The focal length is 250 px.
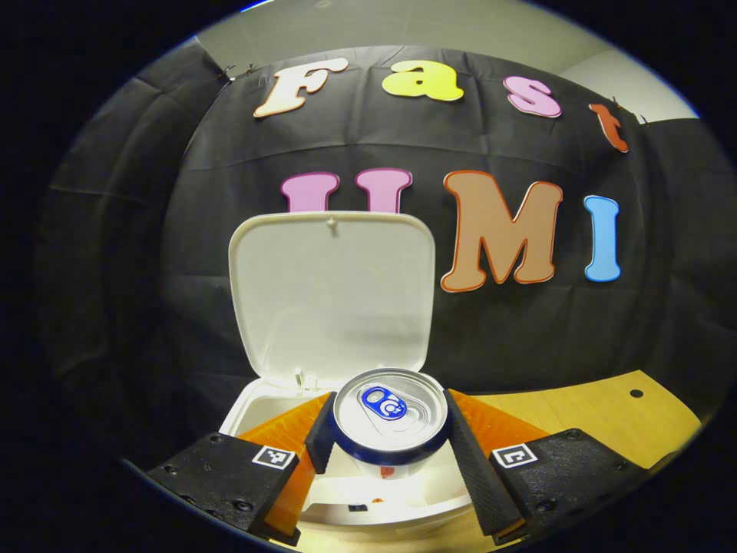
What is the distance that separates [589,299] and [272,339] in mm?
748

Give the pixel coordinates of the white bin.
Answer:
[393,503]

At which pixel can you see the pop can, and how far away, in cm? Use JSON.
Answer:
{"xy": [390, 408], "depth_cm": 11.5}

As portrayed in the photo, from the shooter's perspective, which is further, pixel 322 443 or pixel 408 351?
pixel 408 351

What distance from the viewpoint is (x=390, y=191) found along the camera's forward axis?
19.88 inches

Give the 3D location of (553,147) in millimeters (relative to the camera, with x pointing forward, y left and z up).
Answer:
(414, -477, 400)

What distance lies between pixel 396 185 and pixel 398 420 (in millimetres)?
505

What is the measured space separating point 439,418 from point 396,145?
583 millimetres

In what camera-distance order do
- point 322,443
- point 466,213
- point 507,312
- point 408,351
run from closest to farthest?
point 322,443, point 408,351, point 466,213, point 507,312

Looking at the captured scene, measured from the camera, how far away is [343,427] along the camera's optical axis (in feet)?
0.347

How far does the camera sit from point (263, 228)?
190 millimetres

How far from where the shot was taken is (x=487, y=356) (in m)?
0.552

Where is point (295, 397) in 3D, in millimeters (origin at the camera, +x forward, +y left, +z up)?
(212, 77, -138)

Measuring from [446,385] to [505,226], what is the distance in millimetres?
499

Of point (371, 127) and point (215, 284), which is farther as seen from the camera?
point (215, 284)

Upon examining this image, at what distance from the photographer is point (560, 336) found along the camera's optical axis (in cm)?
50.1

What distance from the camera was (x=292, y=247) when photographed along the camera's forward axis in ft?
0.650

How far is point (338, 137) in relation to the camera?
0.509 meters

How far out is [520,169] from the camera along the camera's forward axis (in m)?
0.450
